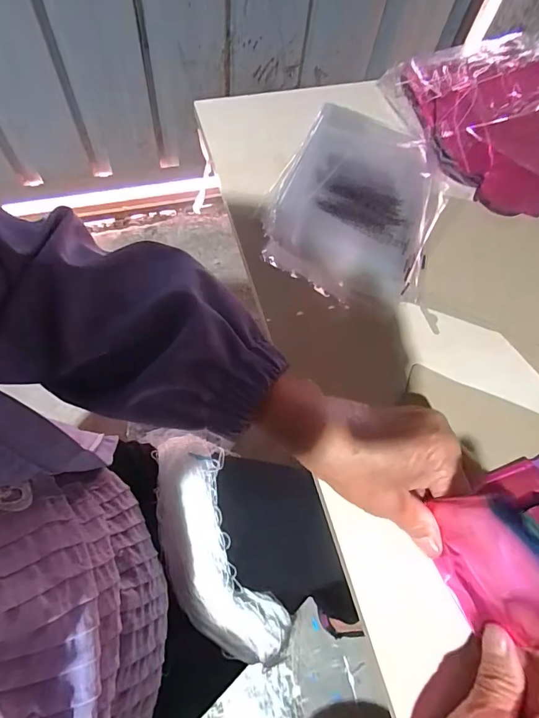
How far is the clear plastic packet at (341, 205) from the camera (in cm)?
39.1
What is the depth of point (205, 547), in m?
0.428
